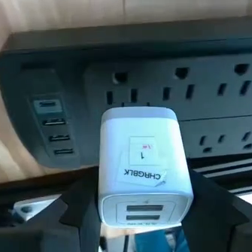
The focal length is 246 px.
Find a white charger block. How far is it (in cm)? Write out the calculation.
Position in the image: (144, 167)
Edge pixels: (99, 170), (188, 170)
Apparent span = 188 - 99 = 89 px
True span ≈ 3.1 cm
Depth = focal length * true span / apparent span = 246 * 3.1 / 89 = 8.6 cm
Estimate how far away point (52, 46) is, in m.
0.119
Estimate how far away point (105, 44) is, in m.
0.119
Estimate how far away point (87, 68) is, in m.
0.123
